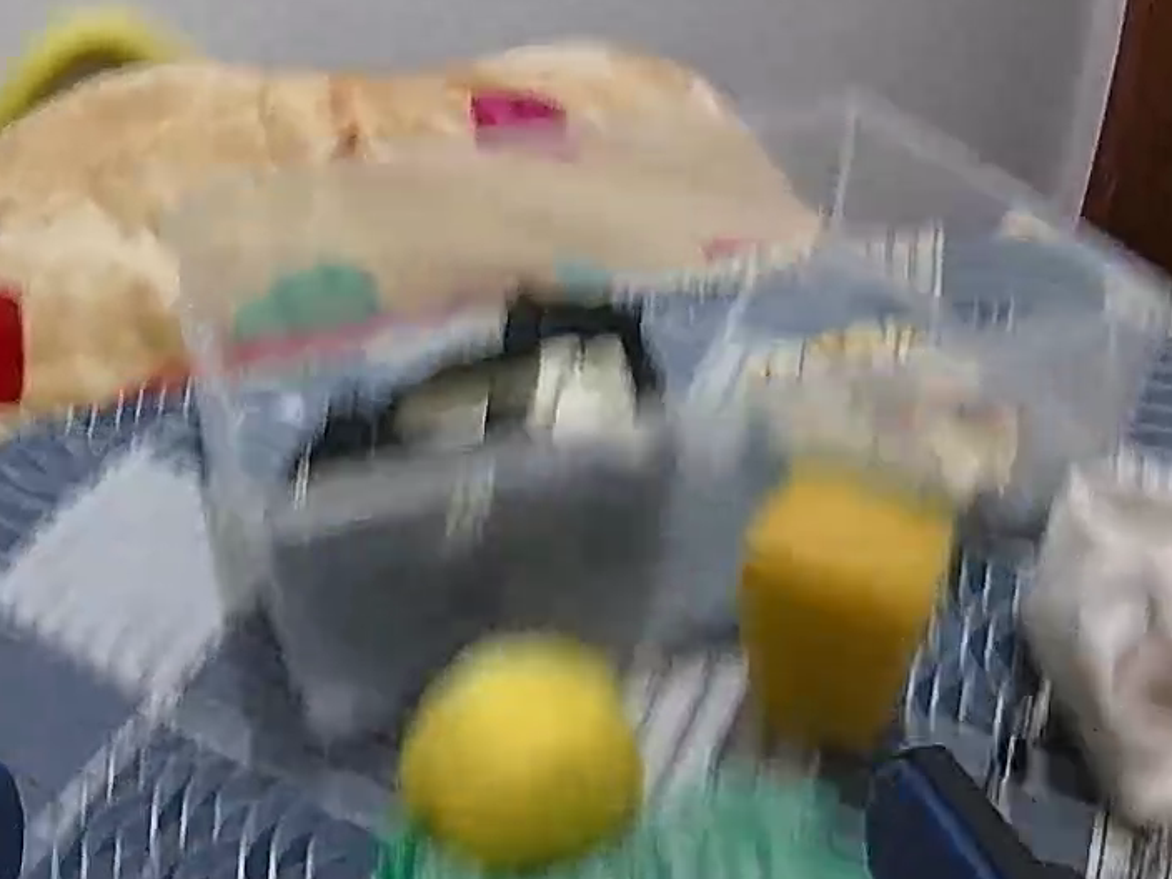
With an aperture of 0.06 m, is the gripper too narrow for the yellow ball @ x=523, y=749? Return JSON.
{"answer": false}
Compared with the yellow sponge @ x=839, y=583, is the yellow ball @ x=523, y=749 on the right or the left in the picture? Return JSON.
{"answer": "left"}
Compared with the yellow sponge @ x=839, y=583, is the yellow ball @ x=523, y=749 down or up in the picture? Return JSON.
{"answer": "down"}
